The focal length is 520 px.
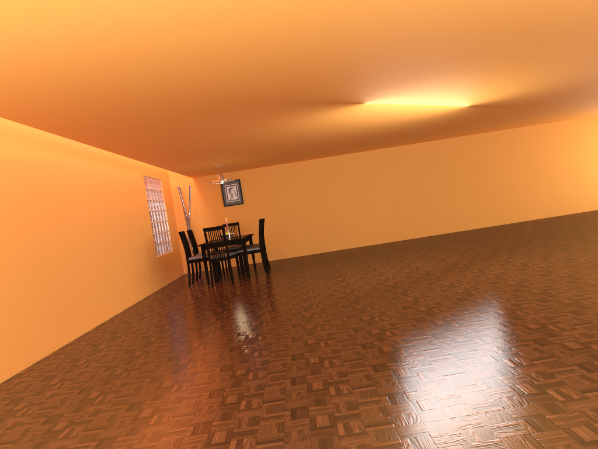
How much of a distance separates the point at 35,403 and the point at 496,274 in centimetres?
377

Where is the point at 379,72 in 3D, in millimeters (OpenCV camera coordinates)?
(563, -1059, 3607)

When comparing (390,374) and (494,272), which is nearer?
(390,374)

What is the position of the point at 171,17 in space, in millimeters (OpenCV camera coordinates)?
(-521, -847, 2125)

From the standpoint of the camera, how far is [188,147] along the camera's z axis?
5.67 m

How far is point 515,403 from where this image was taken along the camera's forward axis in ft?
6.49

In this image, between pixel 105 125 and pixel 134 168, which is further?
pixel 134 168

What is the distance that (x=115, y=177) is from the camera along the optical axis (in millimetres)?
6508

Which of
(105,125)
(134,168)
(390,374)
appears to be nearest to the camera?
(390,374)

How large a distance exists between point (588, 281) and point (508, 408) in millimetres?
2359

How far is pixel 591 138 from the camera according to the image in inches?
374

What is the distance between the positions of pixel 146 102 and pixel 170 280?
213 inches

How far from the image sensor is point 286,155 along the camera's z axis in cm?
812

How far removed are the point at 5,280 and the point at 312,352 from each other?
234 cm

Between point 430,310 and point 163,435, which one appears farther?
point 430,310

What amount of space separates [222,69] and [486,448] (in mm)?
2313

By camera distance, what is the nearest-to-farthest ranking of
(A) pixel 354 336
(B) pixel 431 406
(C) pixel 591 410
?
1. (C) pixel 591 410
2. (B) pixel 431 406
3. (A) pixel 354 336

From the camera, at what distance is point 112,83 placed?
2909 millimetres

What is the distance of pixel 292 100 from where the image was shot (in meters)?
4.08

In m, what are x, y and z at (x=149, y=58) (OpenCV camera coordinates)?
(-0.74, -0.83, 2.58)

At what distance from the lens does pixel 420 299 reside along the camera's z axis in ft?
13.5

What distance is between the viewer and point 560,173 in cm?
951

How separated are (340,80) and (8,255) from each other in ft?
9.05
